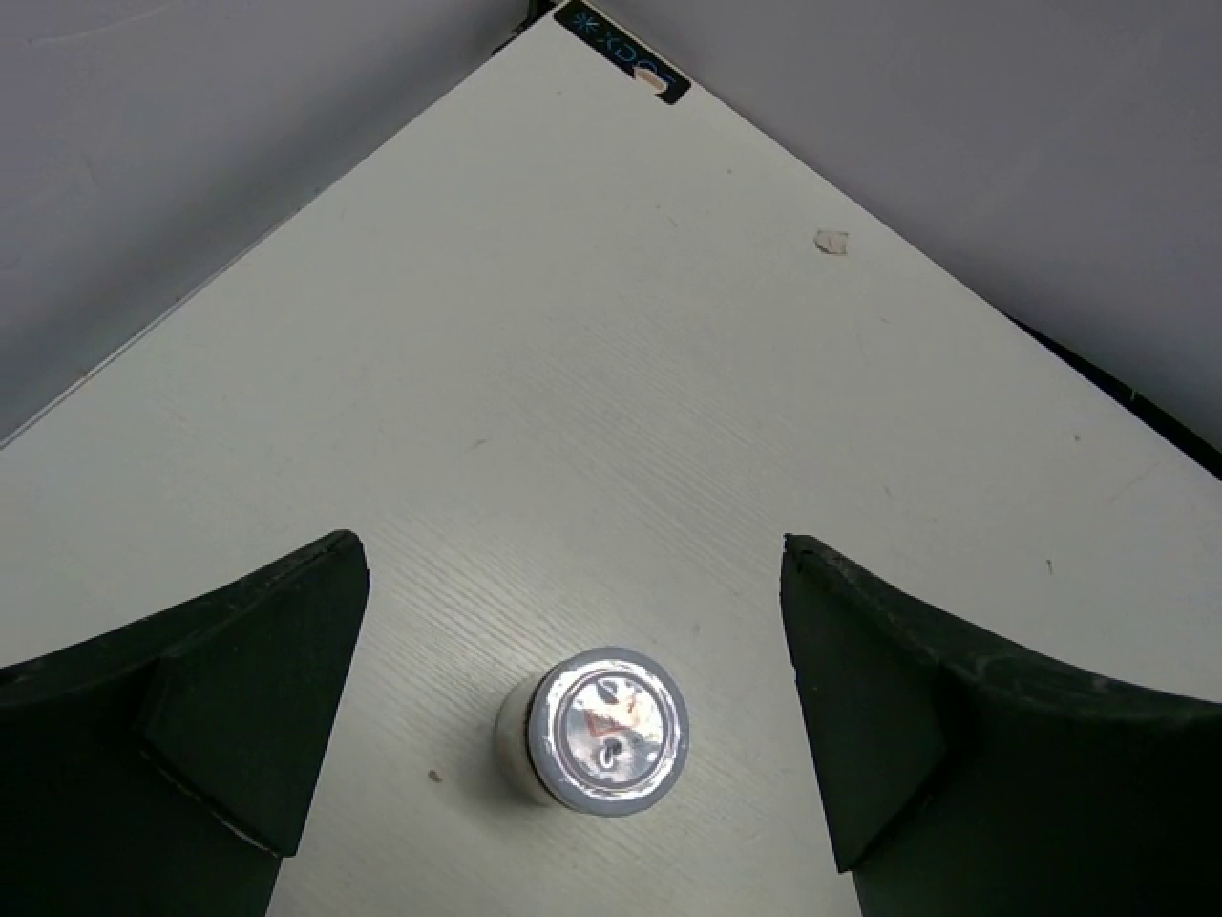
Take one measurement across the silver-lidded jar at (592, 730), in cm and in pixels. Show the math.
Physical size ≈ 5.7 cm
Opposite edges: (592, 650), (592, 812)
Size in the image = 812 − 650 = 162 px
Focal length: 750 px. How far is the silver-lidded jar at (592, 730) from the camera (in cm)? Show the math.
Distance = focal length × physical size / size in the image = 750 × 5.7 / 162 = 26.4 cm
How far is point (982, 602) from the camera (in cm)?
46.3
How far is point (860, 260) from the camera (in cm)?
54.2
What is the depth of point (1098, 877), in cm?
5.9
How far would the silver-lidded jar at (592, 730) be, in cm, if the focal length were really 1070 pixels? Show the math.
Distance = focal length × physical size / size in the image = 1070 × 5.7 / 162 = 37.6 cm
